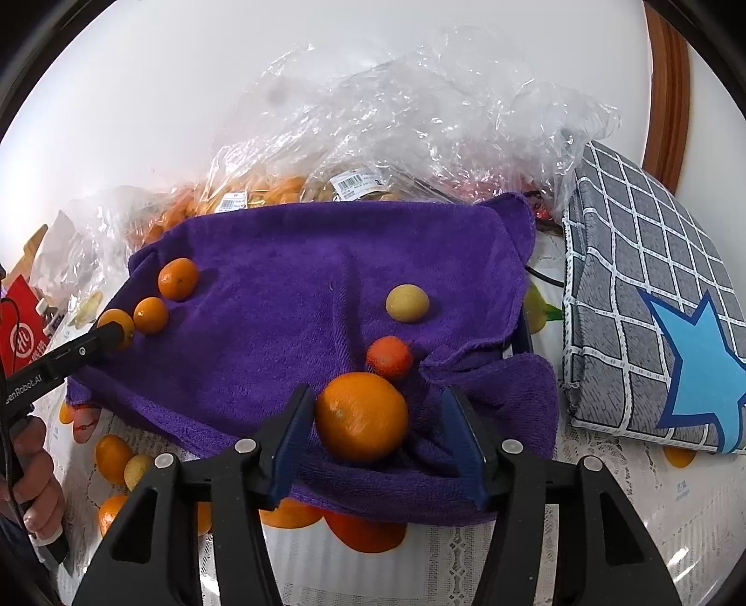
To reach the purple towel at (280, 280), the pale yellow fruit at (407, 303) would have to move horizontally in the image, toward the left.
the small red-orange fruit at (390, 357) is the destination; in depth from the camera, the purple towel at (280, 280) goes closer
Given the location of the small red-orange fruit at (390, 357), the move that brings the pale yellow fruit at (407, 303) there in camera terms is 1.1 cm to the left, 2.7 cm down and 2.7 cm back.
